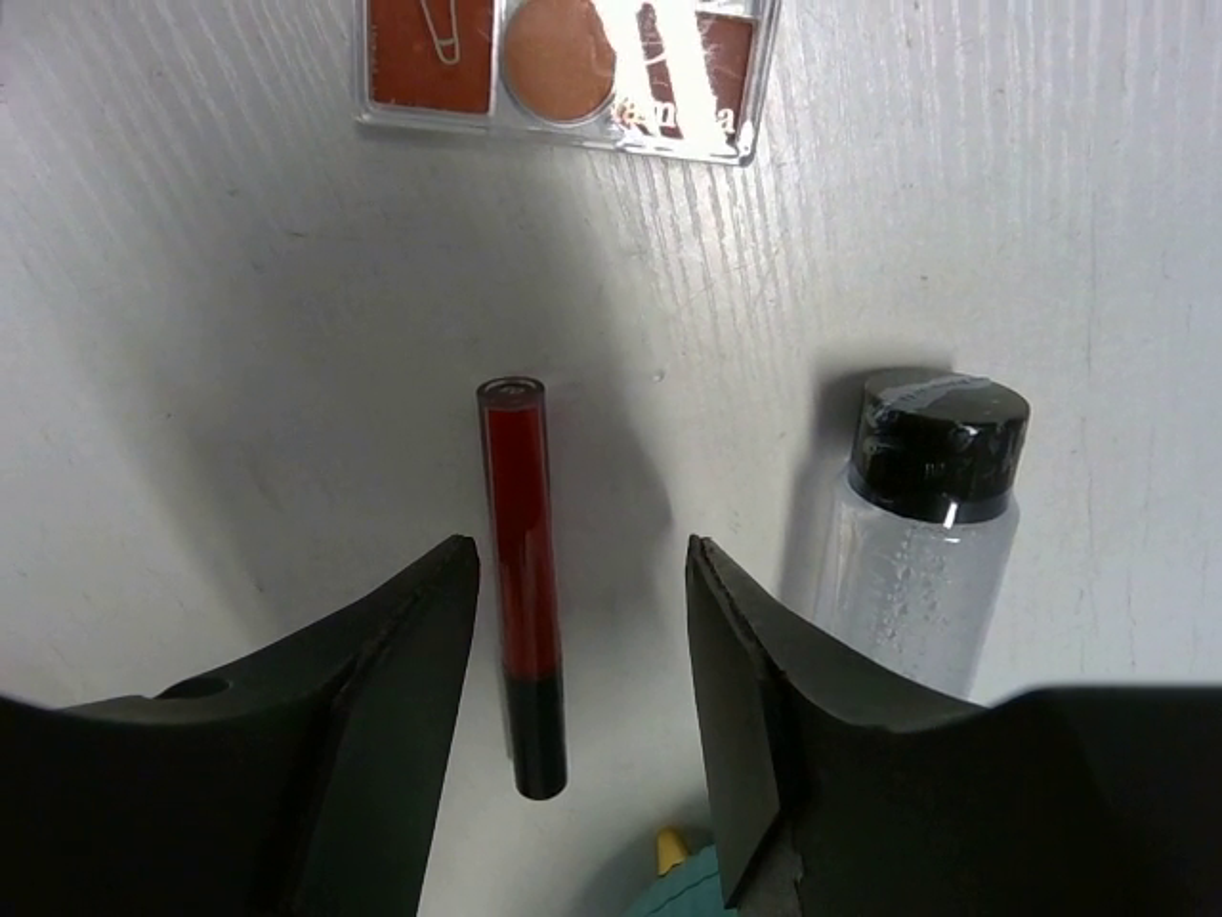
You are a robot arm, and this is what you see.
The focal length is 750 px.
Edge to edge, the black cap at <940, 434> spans 3 centimeters.
